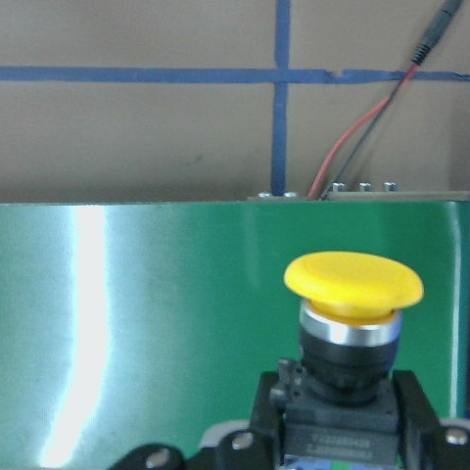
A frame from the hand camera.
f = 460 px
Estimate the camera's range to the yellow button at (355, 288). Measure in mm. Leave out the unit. 138
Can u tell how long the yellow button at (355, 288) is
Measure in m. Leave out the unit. 0.045
